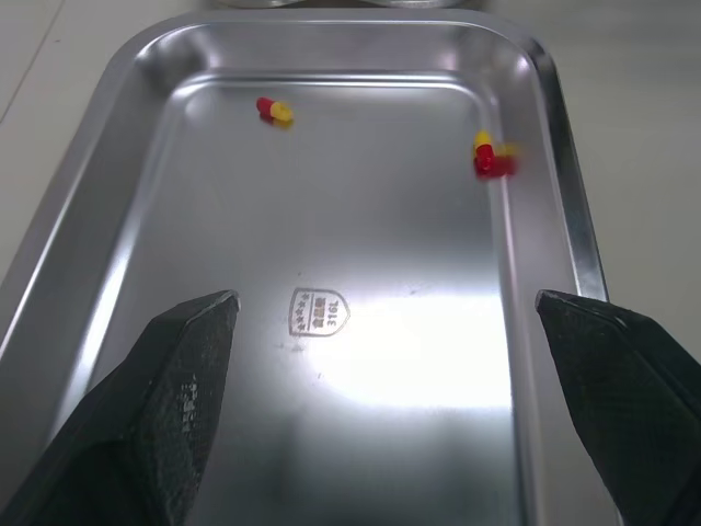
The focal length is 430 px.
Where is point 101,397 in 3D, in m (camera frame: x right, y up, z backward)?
(-0.035, -0.019, -0.059)

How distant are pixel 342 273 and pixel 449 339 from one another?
50 mm

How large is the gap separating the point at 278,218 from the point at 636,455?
0.513ft

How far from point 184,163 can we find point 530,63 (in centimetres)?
17.0

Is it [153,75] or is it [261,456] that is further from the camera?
[153,75]

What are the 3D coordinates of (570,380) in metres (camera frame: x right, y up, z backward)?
(0.043, -0.024, -0.087)

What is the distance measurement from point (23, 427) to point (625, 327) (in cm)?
17.3

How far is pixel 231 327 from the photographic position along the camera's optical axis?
0.324ft

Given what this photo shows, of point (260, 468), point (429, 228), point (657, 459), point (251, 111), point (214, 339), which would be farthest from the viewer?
point (251, 111)

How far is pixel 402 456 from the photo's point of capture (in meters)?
0.14

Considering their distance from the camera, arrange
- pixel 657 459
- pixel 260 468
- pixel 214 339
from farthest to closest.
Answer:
pixel 260 468 > pixel 214 339 > pixel 657 459

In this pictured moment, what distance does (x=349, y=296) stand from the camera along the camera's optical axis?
0.568 feet

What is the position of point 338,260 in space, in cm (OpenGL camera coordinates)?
(-0.7, 0.0, -18.1)

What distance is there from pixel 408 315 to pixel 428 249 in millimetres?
31

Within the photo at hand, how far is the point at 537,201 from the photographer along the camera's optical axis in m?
0.17

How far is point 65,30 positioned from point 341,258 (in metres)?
0.24

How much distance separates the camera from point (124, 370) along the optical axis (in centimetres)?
6.3

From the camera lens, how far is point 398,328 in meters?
0.17

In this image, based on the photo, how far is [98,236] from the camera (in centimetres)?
17.3

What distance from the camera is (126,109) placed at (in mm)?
200

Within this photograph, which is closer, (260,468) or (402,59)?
(260,468)

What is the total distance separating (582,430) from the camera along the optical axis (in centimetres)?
8.3

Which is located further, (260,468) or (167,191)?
(167,191)
